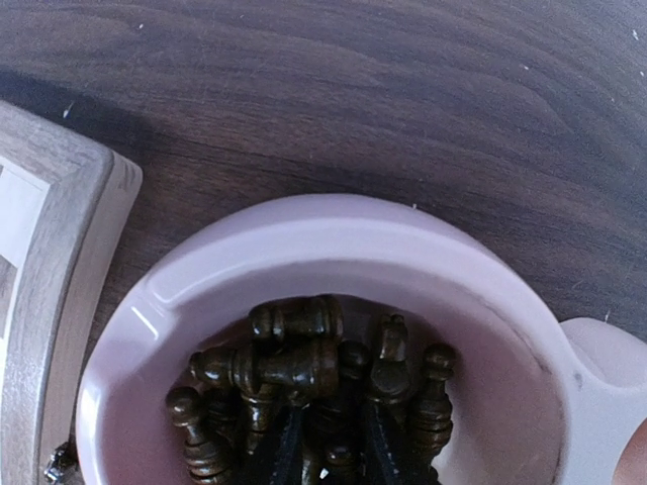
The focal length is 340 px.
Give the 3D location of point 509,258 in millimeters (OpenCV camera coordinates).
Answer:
(69, 7, 120)

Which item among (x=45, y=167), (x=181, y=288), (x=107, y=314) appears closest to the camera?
(x=181, y=288)

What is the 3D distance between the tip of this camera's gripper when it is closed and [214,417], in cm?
3.7

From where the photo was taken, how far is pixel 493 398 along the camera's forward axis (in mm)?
91

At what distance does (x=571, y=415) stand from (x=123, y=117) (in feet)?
0.608

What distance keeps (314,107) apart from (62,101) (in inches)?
4.85

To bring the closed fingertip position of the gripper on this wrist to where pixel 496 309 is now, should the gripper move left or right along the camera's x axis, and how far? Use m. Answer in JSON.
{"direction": "right", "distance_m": 0.035}

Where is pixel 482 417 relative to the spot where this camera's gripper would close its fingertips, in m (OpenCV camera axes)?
(0.050, 0.005, 0.004)

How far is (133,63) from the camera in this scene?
0.122 metres

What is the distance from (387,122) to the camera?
12.3 cm

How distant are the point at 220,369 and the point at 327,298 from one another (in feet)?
0.118

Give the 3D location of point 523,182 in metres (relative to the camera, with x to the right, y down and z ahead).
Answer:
(0.079, -0.023, 0.122)

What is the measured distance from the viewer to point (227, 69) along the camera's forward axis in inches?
4.83

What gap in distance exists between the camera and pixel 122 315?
7.1 cm

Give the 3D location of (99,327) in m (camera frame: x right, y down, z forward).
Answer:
(-0.091, 0.035, 0.113)

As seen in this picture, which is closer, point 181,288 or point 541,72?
point 181,288

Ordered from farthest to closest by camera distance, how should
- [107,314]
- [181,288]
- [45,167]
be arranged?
[107,314], [45,167], [181,288]

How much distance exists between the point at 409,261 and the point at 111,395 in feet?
0.250

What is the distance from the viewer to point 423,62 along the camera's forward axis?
0.125m

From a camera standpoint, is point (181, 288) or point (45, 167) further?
point (45, 167)

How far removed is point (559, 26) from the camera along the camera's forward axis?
13.2 cm

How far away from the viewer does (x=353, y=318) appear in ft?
0.354

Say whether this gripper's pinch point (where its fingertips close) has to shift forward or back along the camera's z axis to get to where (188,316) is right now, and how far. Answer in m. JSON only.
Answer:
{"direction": "back", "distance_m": 0.018}

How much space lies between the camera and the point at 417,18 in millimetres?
128

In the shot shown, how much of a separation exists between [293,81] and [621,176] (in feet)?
0.531

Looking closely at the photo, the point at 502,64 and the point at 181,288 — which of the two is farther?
the point at 502,64

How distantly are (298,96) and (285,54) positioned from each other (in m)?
0.021
